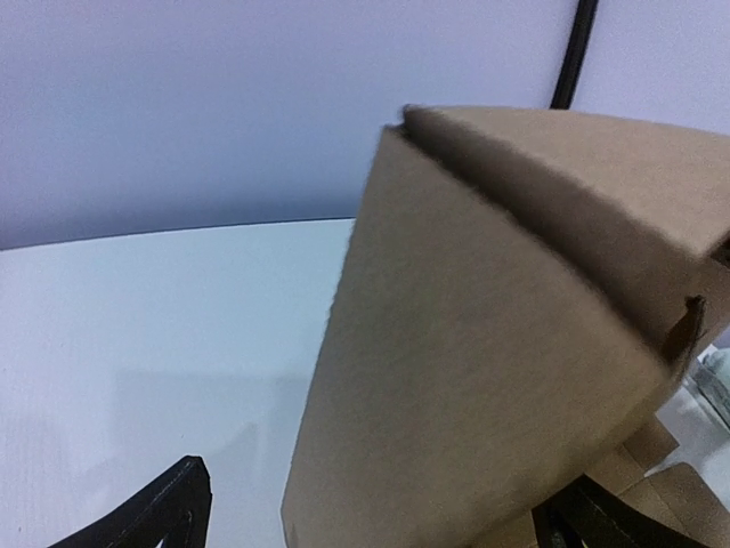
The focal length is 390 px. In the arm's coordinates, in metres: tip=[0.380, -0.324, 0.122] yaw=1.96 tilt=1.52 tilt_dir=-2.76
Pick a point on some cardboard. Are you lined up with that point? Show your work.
Cardboard: pixel (508, 308)
Spot straight below the gripper: (364, 482)
Gap right in the image ≈ 0.007 m
Gap up in the image ≈ -0.015 m (measured in the arm's xy plane; from this camera angle, the point appears above the landing spot)
Image right, in the arm's axes = (cos(yaw), sin(yaw)) = (cos(1.96), sin(1.96)) = (-0.379, 0.925)
Image up, in the arm's axes = (-sin(yaw), cos(yaw)) = (-0.925, -0.379)
Move = gap right × image right + gap up × image up = 0.007 × (-0.379, 0.925) + (-0.015) × (-0.925, -0.379) = (0.011, 0.012) m
New position = tip + move = (0.380, -0.324) + (0.011, 0.012) = (0.391, -0.312) m
Length of the move = √(0.011² + 0.012²) = 0.016 m
Lined up (within 0.02 m)? 0.016 < 0.02, so yes
